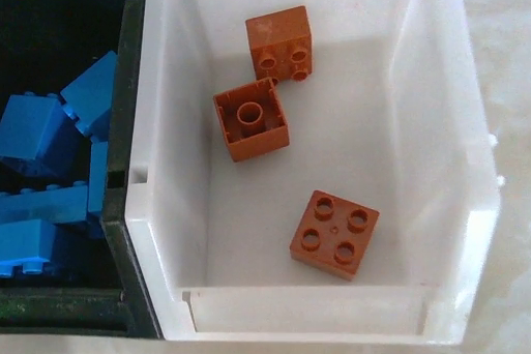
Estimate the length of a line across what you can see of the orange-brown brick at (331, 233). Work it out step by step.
Physical size ≈ 3.1 cm
Edges: (301, 221), (366, 247)
Size in the image = sqrt((366 - 301)^2 + (247 - 221)^2) = 70 px
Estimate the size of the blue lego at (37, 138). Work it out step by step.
Physical size ≈ 4.8 cm
Edges: (23, 174), (54, 96)
Size in the image = sqrt((54 - 23)^2 + (174 - 96)^2) = 84 px
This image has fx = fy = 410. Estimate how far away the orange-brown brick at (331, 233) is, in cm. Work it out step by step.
Distance = focal length * physical size / size in the image = 410 * 3.1 / 70 = 18.2 cm
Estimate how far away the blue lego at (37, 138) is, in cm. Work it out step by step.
Distance = focal length * physical size / size in the image = 410 * 4.8 / 84 = 23.4 cm
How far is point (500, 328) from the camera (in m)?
0.179
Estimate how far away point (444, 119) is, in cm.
13.8
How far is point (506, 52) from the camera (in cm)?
21.2
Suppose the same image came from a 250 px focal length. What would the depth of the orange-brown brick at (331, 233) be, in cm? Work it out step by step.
Distance = focal length * physical size / size in the image = 250 * 3.1 / 70 = 11.1 cm
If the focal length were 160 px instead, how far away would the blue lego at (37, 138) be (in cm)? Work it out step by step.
Distance = focal length * physical size / size in the image = 160 * 4.8 / 84 = 9.1 cm
